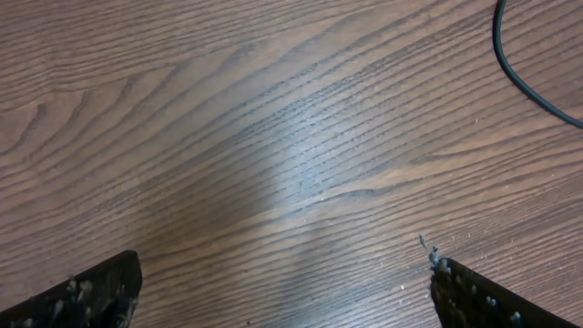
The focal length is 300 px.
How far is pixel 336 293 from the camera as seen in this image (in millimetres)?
212

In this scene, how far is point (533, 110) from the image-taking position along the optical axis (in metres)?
0.234

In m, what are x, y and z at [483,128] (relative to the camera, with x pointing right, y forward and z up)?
(0.148, 0.229, 0.028)

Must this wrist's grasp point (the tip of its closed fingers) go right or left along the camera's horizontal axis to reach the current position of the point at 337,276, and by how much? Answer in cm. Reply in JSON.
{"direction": "right", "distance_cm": 3.3}

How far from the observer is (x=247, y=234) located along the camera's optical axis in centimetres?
20.8

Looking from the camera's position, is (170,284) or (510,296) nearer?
(510,296)

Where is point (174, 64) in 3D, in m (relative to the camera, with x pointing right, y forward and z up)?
(-0.084, 0.210, 0.071)

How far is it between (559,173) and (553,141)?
1.01 inches

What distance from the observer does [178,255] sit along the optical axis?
0.203m

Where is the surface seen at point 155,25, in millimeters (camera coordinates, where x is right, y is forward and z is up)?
(-98, 210, 100)

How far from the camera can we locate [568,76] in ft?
0.780

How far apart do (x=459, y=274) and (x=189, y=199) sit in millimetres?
171

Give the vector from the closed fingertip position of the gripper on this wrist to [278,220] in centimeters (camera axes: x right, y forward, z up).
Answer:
(-0.9, 11.5, -0.6)

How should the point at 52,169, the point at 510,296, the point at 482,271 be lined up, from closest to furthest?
the point at 510,296, the point at 52,169, the point at 482,271

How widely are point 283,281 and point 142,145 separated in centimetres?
13.7

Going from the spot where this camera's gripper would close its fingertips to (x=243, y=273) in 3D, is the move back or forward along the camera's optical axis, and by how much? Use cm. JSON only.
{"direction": "forward", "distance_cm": 11.1}

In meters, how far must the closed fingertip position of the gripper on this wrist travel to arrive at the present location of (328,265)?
0.126

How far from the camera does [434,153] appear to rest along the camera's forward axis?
224 mm

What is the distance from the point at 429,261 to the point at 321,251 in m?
0.083

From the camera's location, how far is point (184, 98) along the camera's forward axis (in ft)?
0.687

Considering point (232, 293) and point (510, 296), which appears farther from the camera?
point (232, 293)

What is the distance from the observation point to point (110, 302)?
0.262 feet

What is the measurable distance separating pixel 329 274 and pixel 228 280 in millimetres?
71

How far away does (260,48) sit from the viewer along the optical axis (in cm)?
21.6

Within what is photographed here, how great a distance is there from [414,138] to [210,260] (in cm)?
17.3

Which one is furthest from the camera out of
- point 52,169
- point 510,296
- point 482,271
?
point 482,271
